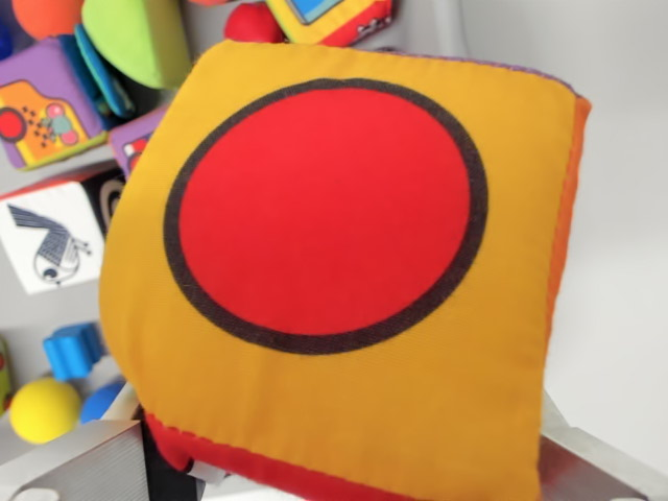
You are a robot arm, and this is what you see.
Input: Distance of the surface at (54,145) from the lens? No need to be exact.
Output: 39 cm
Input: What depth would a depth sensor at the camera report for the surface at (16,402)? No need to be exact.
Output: 50 cm
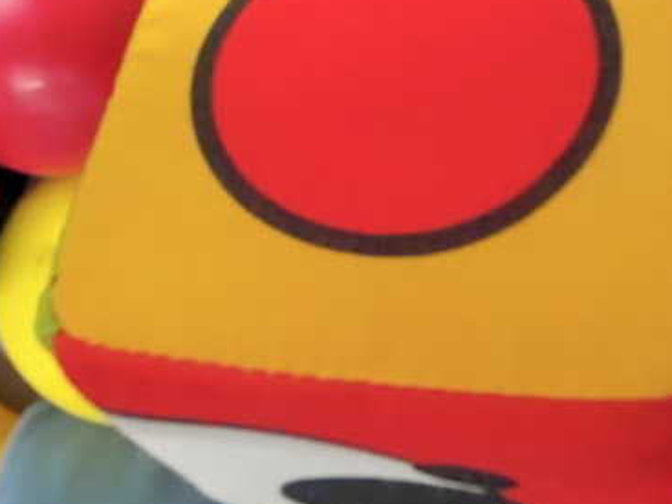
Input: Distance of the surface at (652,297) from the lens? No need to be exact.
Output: 9 cm
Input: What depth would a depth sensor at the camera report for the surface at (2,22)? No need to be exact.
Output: 15 cm
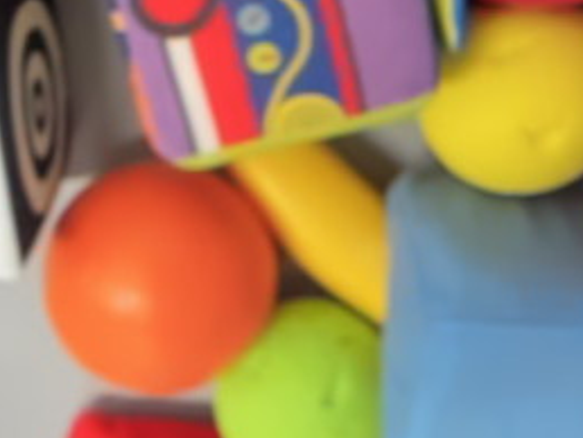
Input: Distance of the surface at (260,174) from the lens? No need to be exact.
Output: 36 cm
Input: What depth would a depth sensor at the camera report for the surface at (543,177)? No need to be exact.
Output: 33 cm
